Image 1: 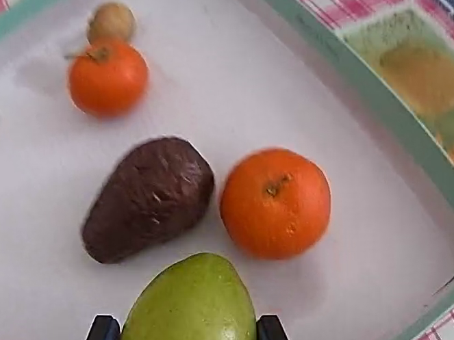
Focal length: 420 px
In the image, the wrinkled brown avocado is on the left.
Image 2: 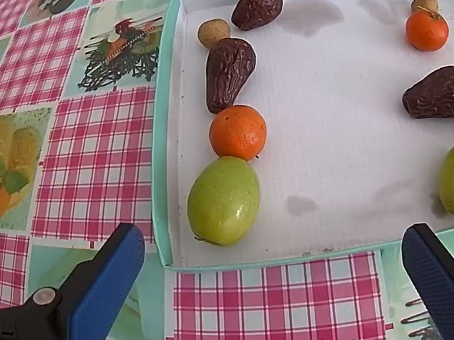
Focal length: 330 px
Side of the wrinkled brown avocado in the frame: right.
